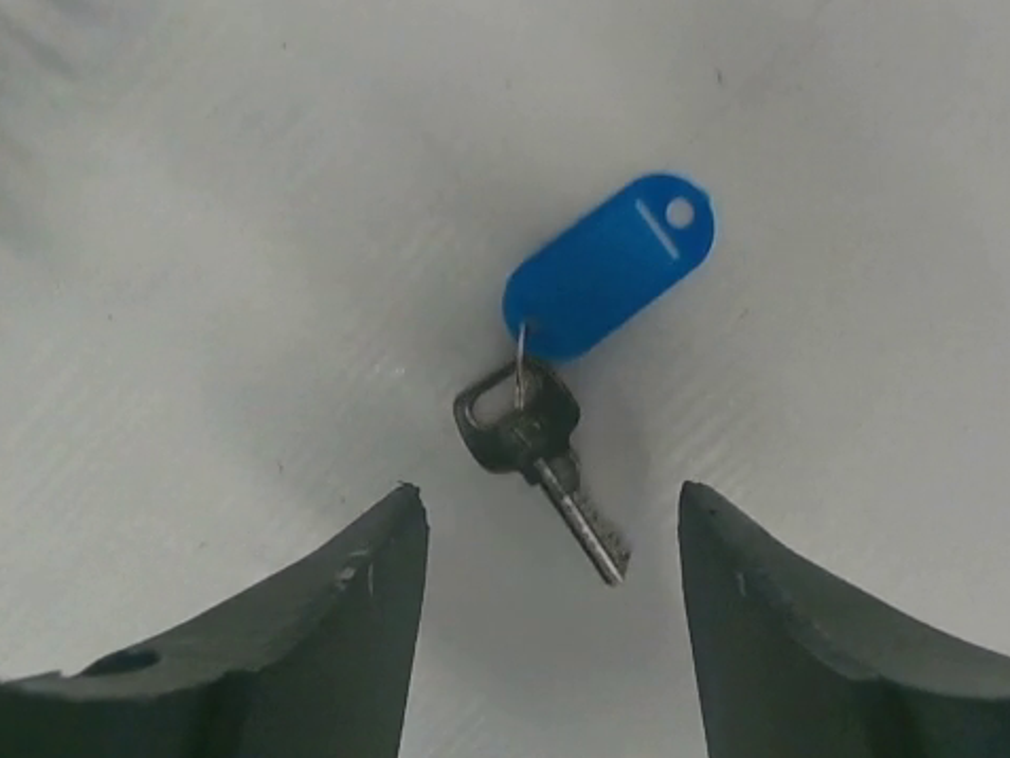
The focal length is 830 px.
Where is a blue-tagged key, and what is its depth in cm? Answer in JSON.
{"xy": [634, 248], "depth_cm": 16.6}
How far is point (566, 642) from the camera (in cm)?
17.9
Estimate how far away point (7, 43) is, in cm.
16.2
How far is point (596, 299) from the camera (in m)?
0.17
